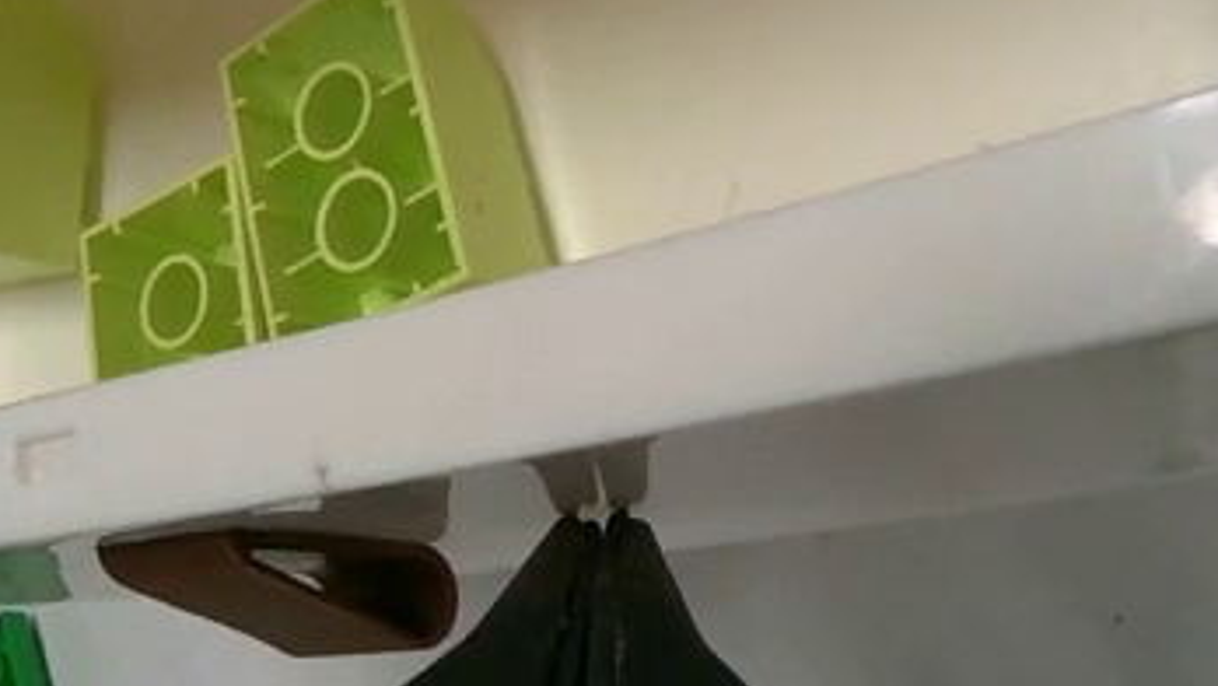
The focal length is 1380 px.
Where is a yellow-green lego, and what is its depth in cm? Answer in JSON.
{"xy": [376, 141], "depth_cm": 17.6}
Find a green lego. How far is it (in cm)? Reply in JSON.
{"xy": [5, 684], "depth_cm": 46.1}
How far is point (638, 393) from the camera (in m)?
0.102
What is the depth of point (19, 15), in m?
0.226
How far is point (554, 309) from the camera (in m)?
0.105
